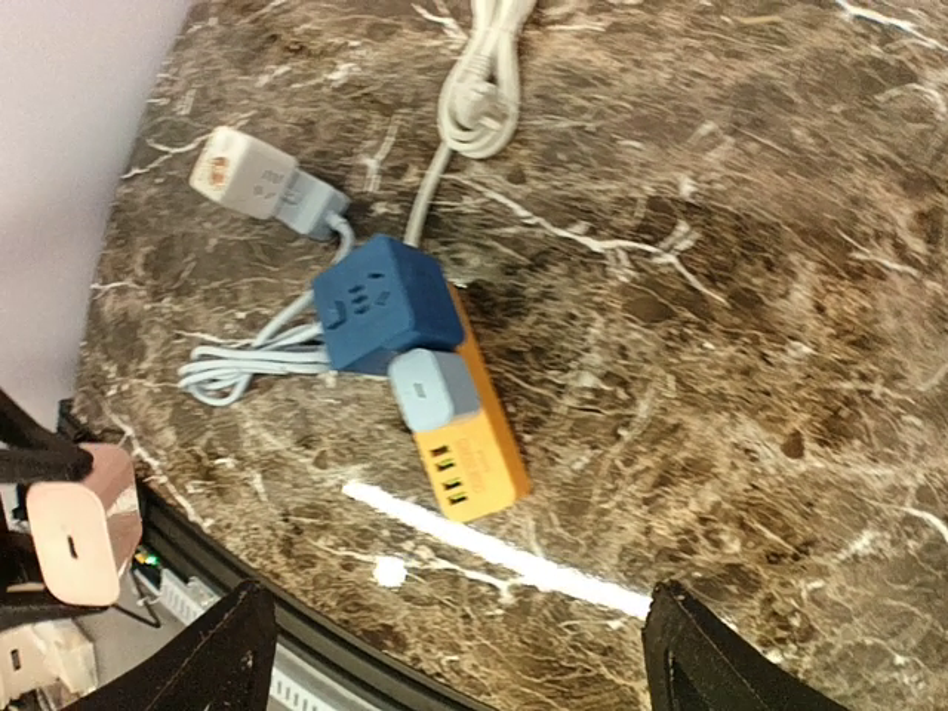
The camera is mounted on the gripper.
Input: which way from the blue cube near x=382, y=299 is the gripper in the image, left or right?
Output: right
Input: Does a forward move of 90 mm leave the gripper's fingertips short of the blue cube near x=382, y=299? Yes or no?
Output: yes
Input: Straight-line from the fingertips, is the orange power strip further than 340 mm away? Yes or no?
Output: no
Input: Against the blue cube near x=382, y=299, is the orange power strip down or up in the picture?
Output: down
